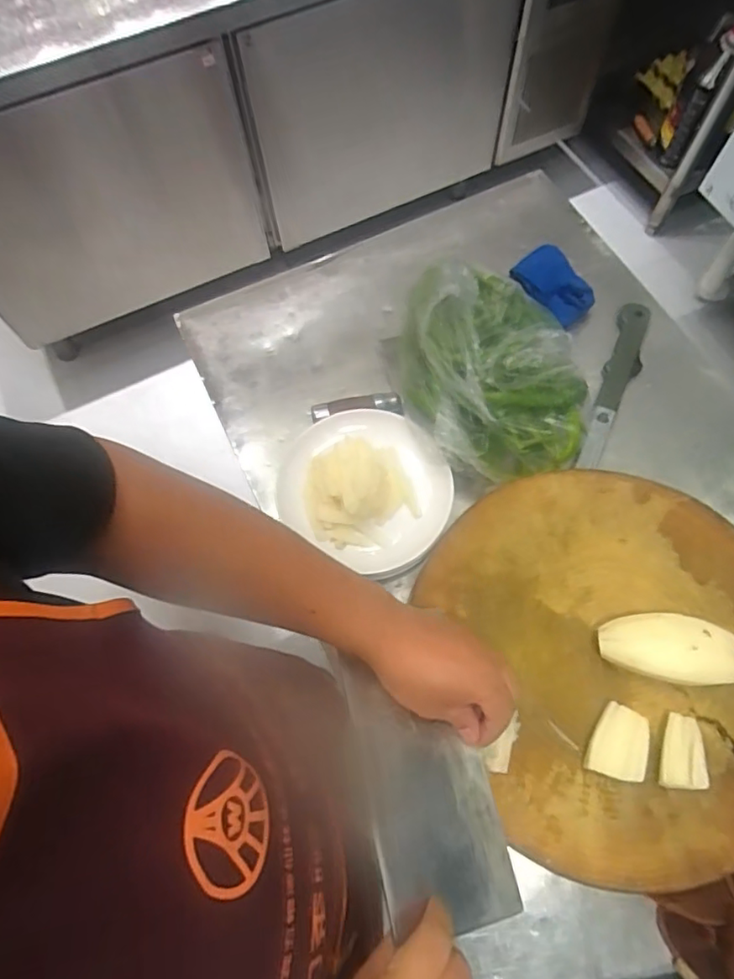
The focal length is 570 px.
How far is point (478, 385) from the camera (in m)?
0.624
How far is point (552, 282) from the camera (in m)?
0.748
